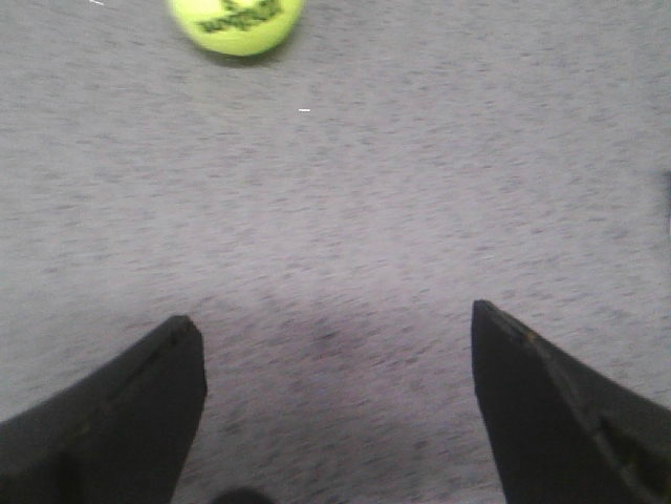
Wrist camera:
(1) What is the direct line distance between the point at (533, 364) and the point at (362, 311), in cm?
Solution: 14.7 cm.
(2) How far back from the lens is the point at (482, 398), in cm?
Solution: 11.3 cm.
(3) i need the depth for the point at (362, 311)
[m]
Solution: 0.234 m.
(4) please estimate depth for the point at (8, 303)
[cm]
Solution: 21.8 cm.
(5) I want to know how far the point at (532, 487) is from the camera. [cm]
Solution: 8.9 cm.
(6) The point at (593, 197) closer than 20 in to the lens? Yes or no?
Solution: Yes.
